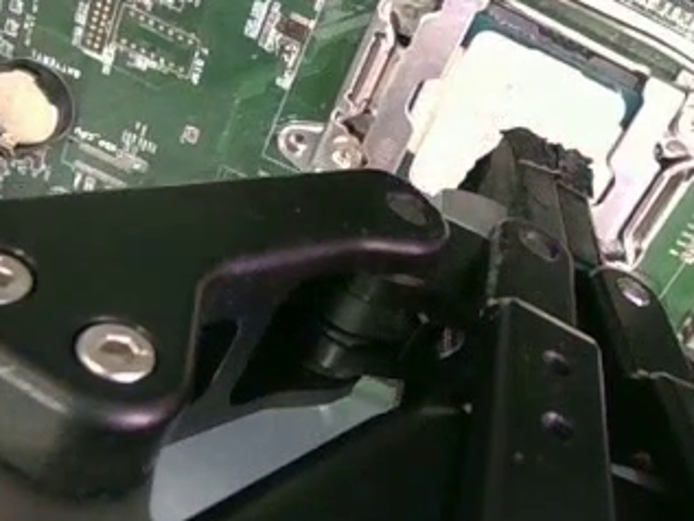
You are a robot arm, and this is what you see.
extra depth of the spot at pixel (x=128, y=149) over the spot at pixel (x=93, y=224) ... 15 cm
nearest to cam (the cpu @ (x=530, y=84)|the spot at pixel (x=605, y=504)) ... The spot at pixel (x=605, y=504)
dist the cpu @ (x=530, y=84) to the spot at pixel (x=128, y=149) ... 11 cm
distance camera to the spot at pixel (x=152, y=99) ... 22 cm
